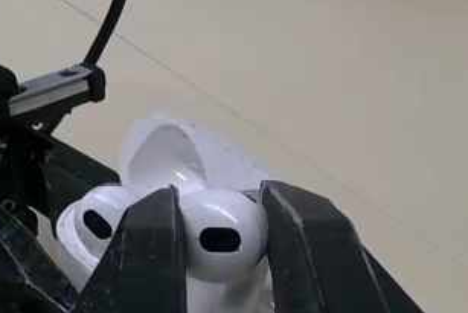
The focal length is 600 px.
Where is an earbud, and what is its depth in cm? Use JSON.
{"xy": [101, 208], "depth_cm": 11.6}
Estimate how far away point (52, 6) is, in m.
0.54
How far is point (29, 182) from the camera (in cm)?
18.4
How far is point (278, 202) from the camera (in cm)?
8.9
